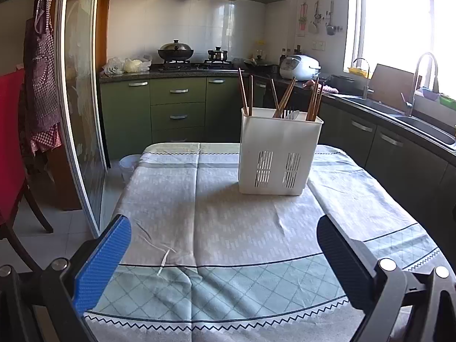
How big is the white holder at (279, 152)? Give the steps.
Actual size ≈ 13.8 cm
Edges: (239, 150), (314, 154)
Size in pixels = √((314 - 239)² + (154 - 150)²) = 75 px
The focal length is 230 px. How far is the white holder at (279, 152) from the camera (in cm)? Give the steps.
Depth = focal length × actual size / size in pixels = 230 × 13.8 / 75 = 42.3 cm
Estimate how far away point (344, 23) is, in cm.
144.7
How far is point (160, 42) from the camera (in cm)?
200.0
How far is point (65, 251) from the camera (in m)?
0.98
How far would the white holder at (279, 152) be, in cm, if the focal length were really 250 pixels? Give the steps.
Depth = focal length × actual size / size in pixels = 250 × 13.8 / 75 = 46.0 cm
